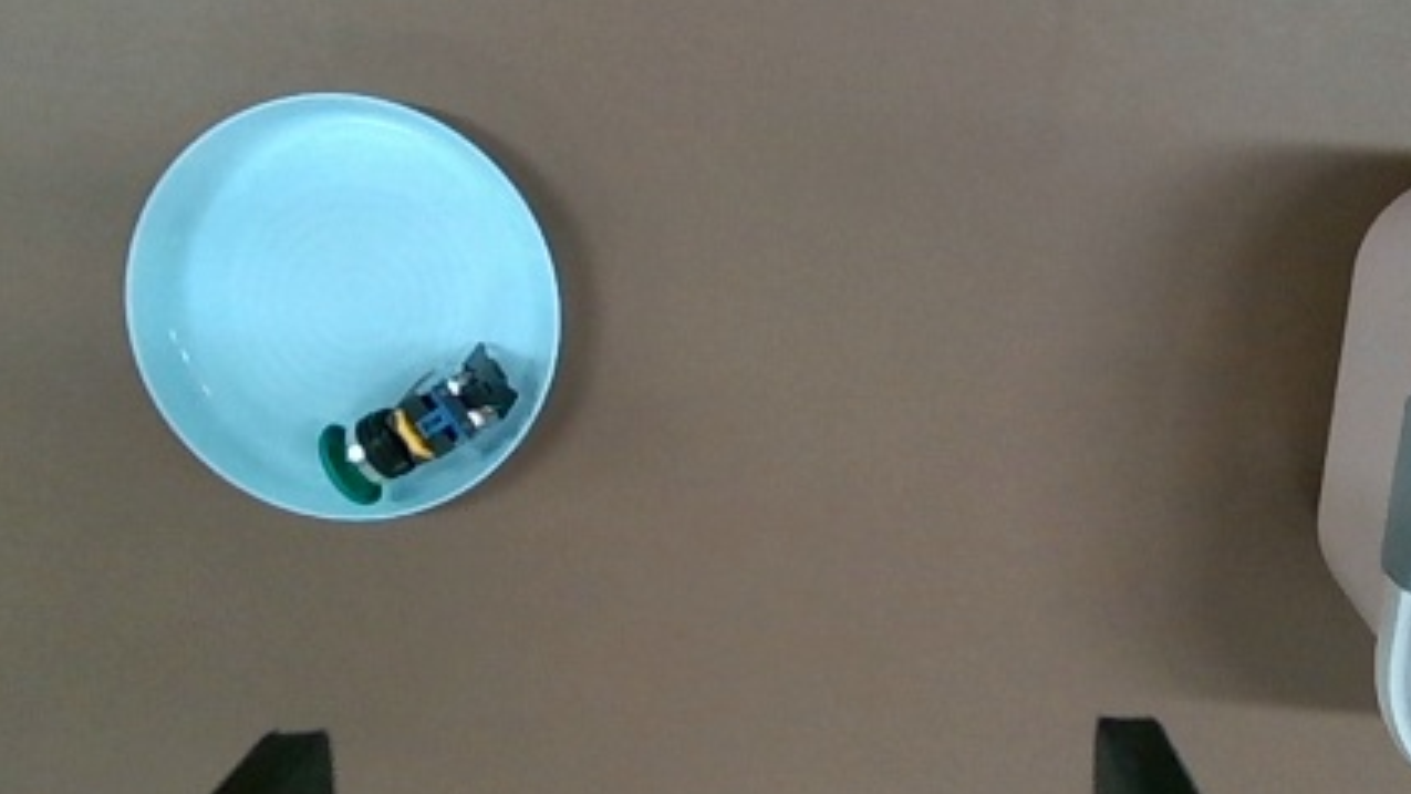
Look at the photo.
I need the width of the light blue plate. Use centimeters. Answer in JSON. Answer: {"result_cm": 18.4}
